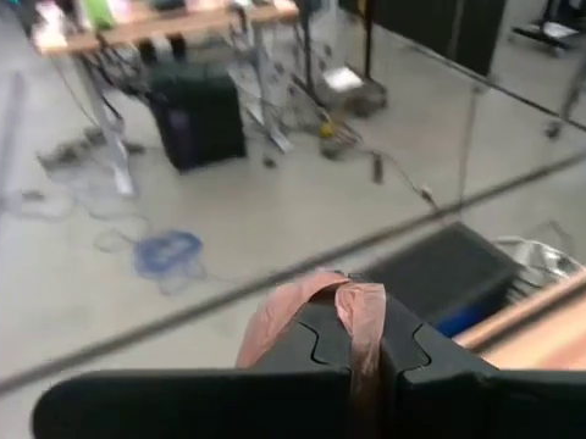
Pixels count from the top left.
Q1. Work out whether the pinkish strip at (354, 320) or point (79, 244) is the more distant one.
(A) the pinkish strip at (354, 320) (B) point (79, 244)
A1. B

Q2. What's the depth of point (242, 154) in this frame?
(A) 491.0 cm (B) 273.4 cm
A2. B

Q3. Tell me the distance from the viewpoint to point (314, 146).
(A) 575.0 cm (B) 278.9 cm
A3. B

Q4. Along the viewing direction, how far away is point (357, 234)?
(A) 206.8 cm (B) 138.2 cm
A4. A

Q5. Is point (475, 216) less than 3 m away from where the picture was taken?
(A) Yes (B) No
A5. A

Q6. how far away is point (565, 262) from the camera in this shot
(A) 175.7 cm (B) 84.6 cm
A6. A

